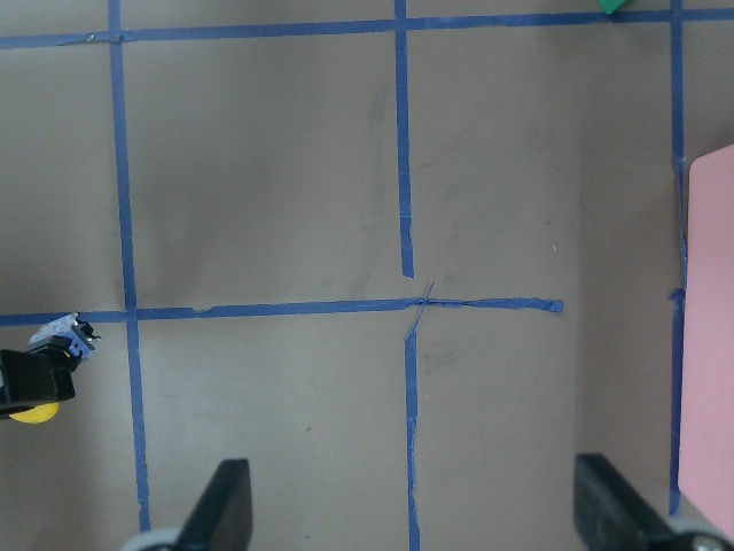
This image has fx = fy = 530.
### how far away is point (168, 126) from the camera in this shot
Approx. 463 millimetres

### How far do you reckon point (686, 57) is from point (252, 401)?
Approx. 485 millimetres

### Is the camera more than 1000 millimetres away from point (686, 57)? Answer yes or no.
No

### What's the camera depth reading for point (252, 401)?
Approx. 481 millimetres

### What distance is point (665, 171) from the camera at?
Approx. 466 millimetres

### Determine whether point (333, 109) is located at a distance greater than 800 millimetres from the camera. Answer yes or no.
No

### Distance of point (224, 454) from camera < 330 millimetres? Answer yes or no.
No

